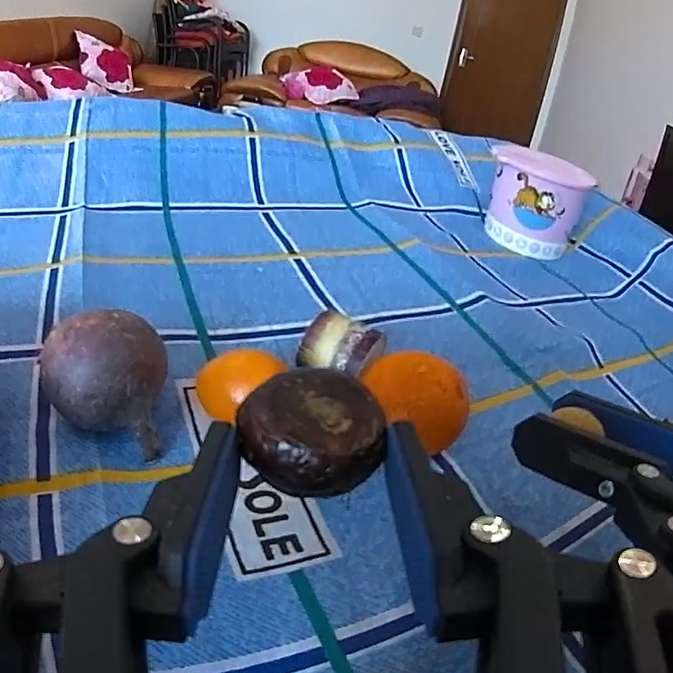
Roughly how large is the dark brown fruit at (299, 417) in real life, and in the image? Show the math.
Real size ≈ 3.5 cm
Edges: (267, 380), (359, 484)
Size in the image = √((359 - 267)² + (484 - 380)²) = 139 px
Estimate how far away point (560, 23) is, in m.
3.375
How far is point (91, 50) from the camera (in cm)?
252.5
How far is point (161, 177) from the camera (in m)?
0.374
